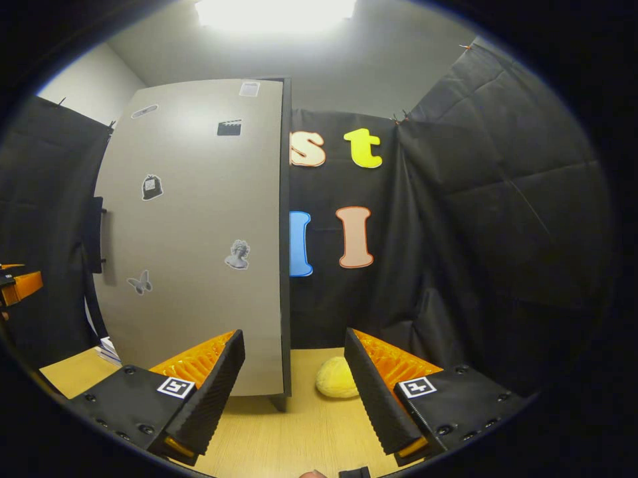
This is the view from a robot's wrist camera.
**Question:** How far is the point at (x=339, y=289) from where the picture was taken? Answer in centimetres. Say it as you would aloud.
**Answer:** ninety-three centimetres

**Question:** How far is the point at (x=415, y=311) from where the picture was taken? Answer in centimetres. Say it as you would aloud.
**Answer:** ninety-two centimetres

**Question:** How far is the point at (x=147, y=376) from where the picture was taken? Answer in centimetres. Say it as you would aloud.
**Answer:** five centimetres

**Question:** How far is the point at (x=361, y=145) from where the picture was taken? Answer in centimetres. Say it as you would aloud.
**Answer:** one hundred centimetres

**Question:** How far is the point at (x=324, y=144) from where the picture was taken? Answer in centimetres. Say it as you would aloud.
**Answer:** ninety-six centimetres

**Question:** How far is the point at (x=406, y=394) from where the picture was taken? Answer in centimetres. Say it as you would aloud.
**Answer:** six centimetres

